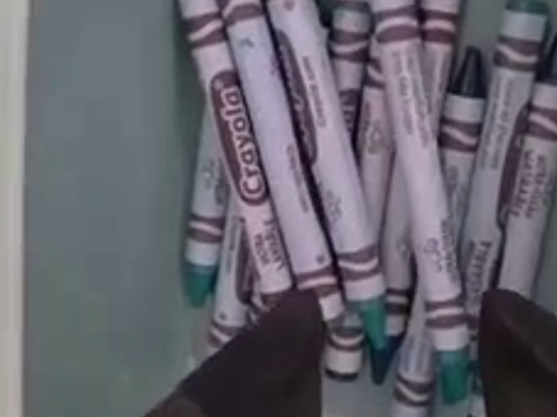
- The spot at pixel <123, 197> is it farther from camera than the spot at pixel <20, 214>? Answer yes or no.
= yes
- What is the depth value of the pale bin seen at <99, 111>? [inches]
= 5.7
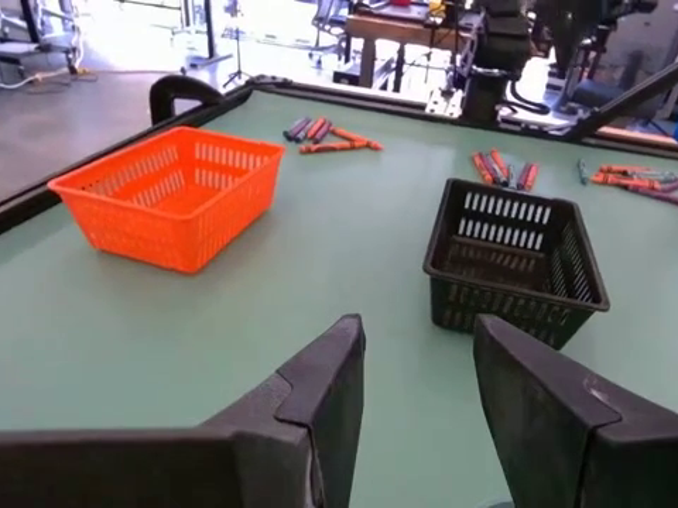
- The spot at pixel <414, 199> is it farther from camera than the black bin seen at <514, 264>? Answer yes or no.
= yes
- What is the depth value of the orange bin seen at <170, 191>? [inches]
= 18.4
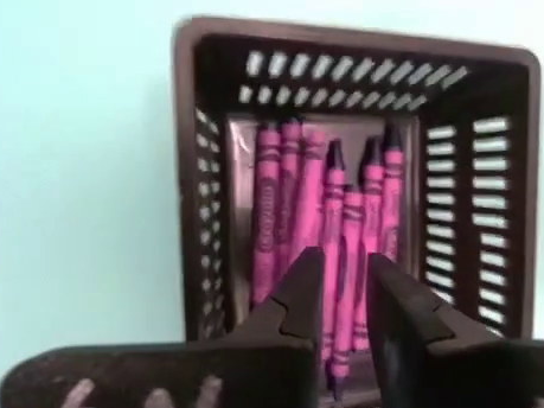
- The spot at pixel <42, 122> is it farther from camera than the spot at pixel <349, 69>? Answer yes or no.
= yes
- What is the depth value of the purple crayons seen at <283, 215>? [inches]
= 5.5
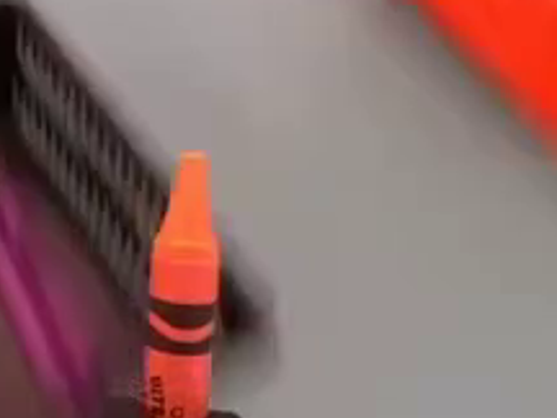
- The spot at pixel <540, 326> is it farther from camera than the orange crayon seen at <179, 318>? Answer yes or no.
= yes
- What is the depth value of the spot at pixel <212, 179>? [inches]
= 11.7
